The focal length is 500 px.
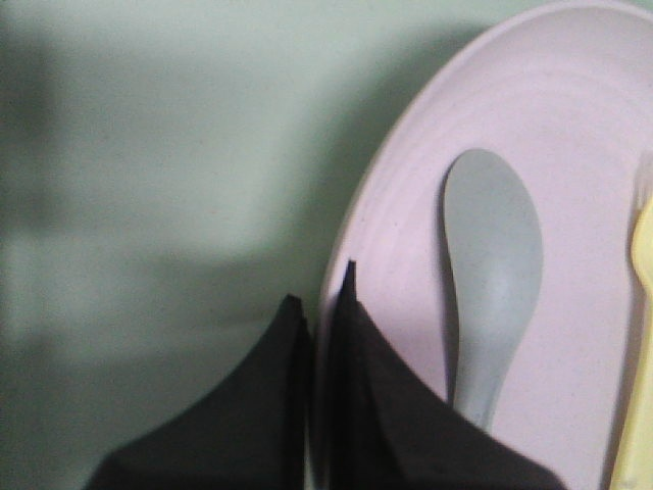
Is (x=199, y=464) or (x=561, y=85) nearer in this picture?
(x=199, y=464)

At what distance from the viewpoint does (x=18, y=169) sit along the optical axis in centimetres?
11.4

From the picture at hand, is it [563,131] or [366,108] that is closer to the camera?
[366,108]

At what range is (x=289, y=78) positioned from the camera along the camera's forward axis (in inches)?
6.10

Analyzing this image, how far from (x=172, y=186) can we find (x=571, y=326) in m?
0.161

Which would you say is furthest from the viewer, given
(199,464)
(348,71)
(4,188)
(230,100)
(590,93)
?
(590,93)

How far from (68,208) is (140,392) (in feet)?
0.156

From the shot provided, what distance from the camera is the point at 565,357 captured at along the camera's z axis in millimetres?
198

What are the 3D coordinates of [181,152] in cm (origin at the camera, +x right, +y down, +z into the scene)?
(-3.9, -1.9, 13.5)

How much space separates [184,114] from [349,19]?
0.069 metres

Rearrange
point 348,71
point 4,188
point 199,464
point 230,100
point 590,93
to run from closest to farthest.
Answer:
point 199,464
point 4,188
point 230,100
point 348,71
point 590,93

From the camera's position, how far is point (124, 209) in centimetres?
12.6

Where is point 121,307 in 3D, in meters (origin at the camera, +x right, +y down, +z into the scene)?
(-0.050, 0.021, 0.123)

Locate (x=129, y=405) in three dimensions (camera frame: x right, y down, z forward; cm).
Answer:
(-4.8, 4.4, 12.1)

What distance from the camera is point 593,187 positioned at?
203 mm

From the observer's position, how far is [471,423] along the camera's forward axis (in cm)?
7.3

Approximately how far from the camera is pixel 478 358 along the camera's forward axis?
17.0cm

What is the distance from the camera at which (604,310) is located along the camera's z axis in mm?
208

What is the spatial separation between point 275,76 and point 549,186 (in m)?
0.112

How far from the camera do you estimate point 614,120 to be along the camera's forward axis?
20.0cm

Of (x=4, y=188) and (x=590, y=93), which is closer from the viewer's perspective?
(x=4, y=188)

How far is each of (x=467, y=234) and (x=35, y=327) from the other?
0.127 metres

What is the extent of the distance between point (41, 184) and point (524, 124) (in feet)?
0.509
